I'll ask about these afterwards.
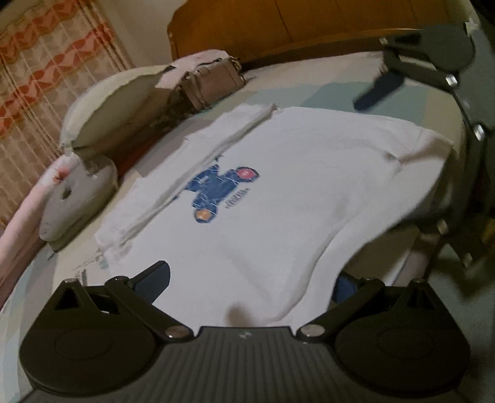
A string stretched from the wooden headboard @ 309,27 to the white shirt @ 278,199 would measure 0.79 meters.
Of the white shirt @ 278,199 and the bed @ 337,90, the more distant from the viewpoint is the bed.
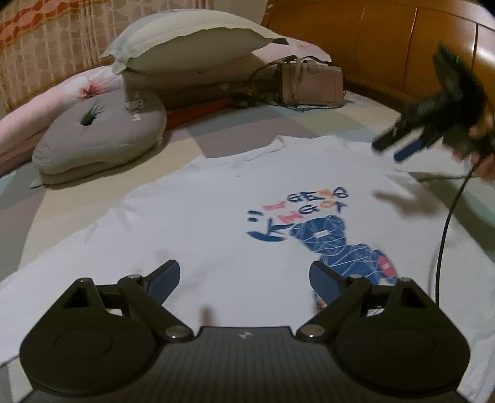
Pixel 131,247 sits 0.24 meters from the camera.
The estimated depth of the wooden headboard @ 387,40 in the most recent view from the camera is 0.58 meters.
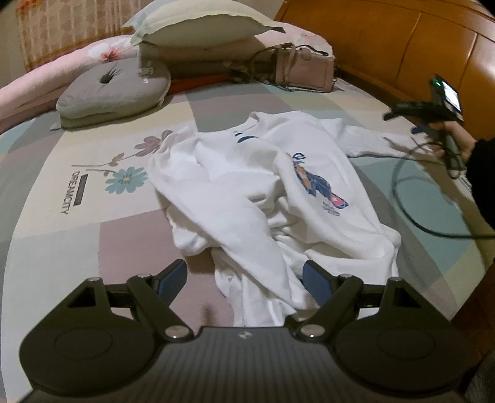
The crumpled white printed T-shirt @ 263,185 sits 0.22 meters from the camera.
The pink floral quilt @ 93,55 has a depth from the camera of 0.50 meters.
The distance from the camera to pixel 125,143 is 0.39 meters.
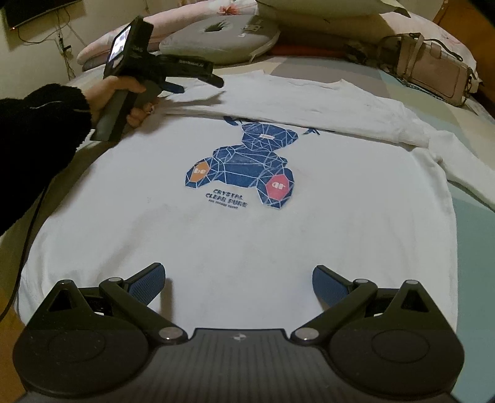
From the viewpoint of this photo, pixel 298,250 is 0.16 meters away.
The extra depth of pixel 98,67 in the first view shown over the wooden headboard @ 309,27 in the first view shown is 1.07 meters.
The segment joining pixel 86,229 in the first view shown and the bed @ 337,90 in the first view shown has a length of 0.66 meters.
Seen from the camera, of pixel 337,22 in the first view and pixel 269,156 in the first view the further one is pixel 337,22 in the first view.
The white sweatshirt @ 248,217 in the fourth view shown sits 0.18 meters from the camera.
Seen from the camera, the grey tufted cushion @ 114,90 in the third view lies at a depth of 0.43 meters.
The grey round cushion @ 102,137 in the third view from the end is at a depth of 0.35 meters.
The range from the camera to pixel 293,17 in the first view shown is 0.64 meters.
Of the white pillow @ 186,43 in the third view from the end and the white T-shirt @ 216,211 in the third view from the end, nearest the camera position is the white T-shirt.
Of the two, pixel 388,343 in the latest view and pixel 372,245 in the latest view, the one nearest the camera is pixel 388,343 in the latest view.
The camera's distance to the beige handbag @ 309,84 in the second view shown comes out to 0.59 meters.
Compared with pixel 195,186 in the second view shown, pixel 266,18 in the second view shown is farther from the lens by 0.88 meters.
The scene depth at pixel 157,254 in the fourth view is 0.17 meters.
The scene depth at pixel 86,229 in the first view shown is 0.49 meters.
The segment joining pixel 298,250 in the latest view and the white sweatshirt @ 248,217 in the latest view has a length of 0.05 meters.
